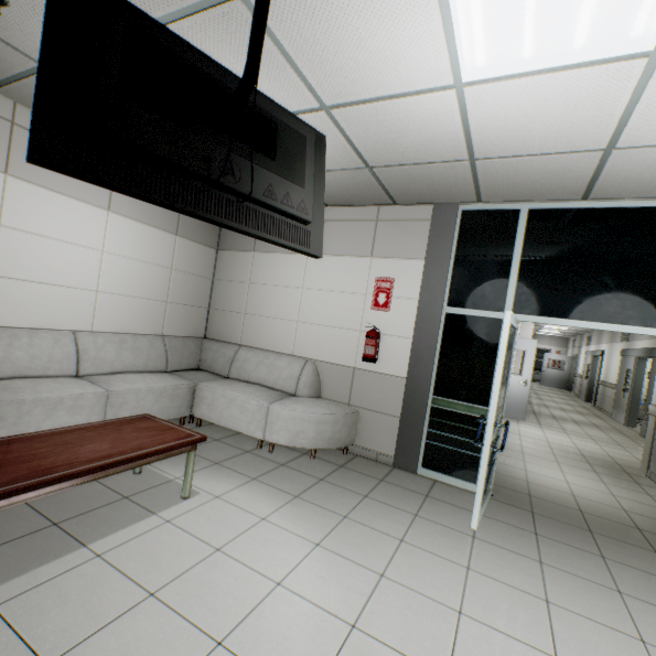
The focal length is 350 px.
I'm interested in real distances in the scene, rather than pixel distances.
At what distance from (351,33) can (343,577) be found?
10.9ft

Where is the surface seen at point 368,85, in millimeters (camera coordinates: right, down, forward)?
(282, -1674, 2468)

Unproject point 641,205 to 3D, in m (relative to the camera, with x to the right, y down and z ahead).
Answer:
(3.08, -1.20, 3.50)

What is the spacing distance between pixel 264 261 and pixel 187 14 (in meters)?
3.51

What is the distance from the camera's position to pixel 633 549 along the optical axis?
3208 millimetres

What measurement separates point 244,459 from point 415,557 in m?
2.07

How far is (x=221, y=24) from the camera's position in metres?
2.14

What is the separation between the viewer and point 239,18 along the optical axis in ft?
6.81

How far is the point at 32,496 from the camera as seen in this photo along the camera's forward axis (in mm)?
1930

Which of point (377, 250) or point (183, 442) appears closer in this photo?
point (183, 442)

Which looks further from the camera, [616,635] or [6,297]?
[6,297]

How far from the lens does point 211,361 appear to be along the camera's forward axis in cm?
550

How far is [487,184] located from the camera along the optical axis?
12.0 feet

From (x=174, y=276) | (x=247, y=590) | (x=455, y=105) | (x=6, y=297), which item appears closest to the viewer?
(x=247, y=590)

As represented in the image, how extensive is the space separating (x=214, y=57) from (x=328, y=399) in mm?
3821

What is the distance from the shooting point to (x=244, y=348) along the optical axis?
5.38 m

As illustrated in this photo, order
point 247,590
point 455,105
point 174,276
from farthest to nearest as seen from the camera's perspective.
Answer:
1. point 174,276
2. point 455,105
3. point 247,590

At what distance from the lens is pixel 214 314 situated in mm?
5932

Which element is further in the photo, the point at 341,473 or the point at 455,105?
the point at 341,473

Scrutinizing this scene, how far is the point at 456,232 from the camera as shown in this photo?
4.26 meters

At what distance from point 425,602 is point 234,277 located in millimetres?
4911

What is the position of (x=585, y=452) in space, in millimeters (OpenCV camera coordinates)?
(4843, 2343, 6587)

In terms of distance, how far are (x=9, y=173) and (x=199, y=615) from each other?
13.9 feet
